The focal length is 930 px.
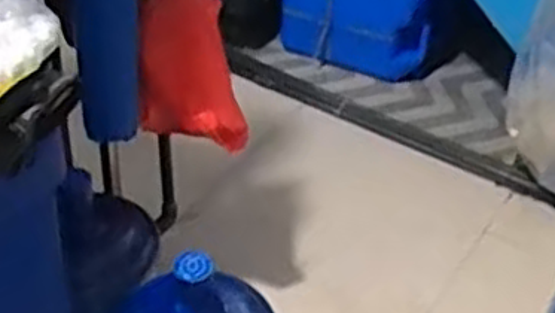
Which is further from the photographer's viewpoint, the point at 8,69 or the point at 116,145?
the point at 116,145

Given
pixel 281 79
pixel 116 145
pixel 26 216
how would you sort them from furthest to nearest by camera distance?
pixel 281 79 → pixel 116 145 → pixel 26 216

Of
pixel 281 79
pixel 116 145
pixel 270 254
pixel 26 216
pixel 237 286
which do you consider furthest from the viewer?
pixel 281 79

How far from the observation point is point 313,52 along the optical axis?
2.444 m

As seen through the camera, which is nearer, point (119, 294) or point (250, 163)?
point (119, 294)

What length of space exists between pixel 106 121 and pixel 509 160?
1066mm

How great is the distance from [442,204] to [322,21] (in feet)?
1.987

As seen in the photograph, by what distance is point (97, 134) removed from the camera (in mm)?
1600

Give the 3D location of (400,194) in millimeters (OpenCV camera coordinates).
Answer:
(277, 85, 2091)

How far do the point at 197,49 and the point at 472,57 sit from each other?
1.188 m

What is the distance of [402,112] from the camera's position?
233.3 centimetres

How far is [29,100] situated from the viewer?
3.360ft

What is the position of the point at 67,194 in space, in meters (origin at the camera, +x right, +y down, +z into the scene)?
(-0.323, 0.059, 1.427)

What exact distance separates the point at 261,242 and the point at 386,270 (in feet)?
0.897

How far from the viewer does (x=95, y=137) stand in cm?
158.8

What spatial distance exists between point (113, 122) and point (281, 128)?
645mm

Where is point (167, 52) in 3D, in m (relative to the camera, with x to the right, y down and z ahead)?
(-0.182, -0.171, 1.534)

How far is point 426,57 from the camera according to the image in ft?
7.820

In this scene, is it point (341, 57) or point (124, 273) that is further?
point (341, 57)

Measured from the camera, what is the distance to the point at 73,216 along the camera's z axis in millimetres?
1447

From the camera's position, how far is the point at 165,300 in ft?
4.363

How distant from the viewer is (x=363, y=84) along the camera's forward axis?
2.425 m

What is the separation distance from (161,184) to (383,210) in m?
0.540
